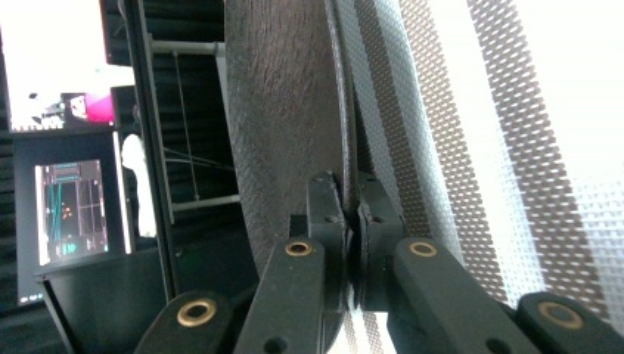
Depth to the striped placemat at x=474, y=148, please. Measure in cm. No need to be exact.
Its depth is about 9 centimeters.

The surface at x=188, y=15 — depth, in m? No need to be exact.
Looks like 1.85 meters.

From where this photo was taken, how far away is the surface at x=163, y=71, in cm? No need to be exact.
About 166 centimeters.

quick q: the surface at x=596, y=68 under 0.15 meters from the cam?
yes

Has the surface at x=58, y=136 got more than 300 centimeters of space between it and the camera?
no

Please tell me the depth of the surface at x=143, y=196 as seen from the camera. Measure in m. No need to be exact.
The camera is 0.97 meters from the surface at x=143, y=196.

